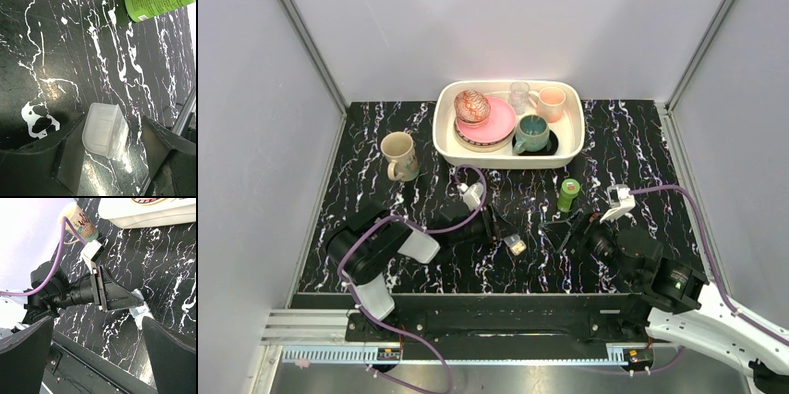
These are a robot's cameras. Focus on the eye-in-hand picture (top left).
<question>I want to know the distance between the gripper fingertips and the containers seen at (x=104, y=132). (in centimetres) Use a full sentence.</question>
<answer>From the end effector fingertips to the containers seen at (x=104, y=132) it is 2.0 cm.</answer>
